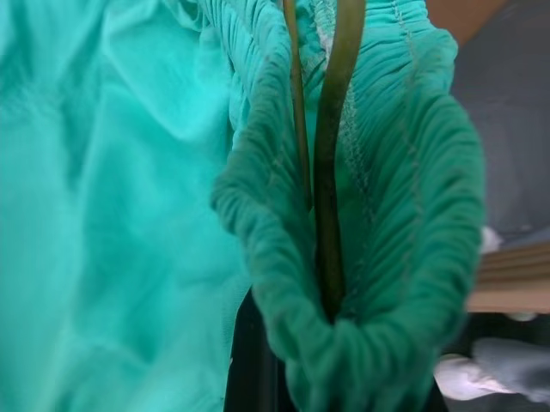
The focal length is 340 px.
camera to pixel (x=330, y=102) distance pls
7.8 cm

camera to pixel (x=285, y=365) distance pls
6.3 cm

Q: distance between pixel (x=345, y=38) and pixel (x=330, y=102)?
1.4 cm

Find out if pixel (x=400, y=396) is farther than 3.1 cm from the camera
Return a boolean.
true

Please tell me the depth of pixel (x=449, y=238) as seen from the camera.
7.3 cm

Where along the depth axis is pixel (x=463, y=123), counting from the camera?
6.7 cm

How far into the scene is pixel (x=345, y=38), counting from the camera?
7.1 cm

